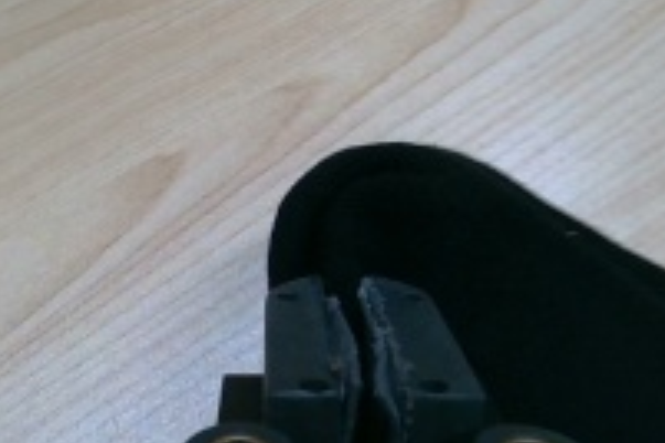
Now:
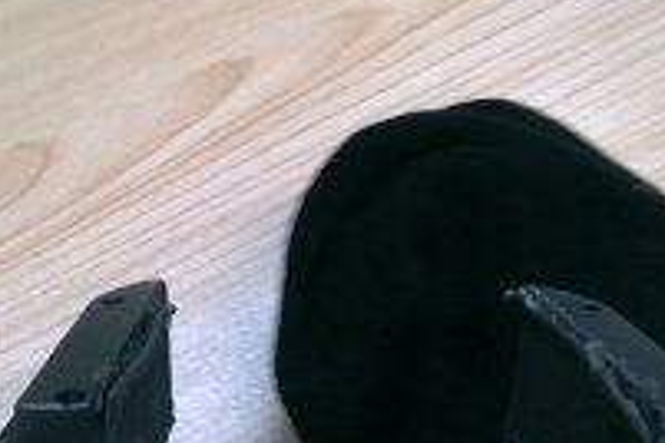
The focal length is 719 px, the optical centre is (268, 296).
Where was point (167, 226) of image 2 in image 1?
[101, 356]
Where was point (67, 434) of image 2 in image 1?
on the gripper
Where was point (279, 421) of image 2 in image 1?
out of view
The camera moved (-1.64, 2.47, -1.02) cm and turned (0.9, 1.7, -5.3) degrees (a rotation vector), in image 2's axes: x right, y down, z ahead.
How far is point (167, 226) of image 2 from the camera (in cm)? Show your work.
Match in image 1: (101, 356)
Lens distortion: small
With the camera's turn undone = (101, 356) rotated by (-0.9, -1.7, 5.3) degrees = (73, 351)
Parallax in y = 351 - 226 = 125 px
Pixels from centre = 351 - 296 = 55 px
Depth = (focal length * move down - pixels from centre * move ahead) / parallax = (719 * 2.47 - 55 * (-1.02)) / 125 = (1775.93 - (-56.1)) / 125 = 1832.03 / 125 = 14.7 cm
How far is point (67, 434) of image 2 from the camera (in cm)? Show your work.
Match in image 1: it moves with the camera, so can't triangulate
Depth by eye ≈ 7.0 cm
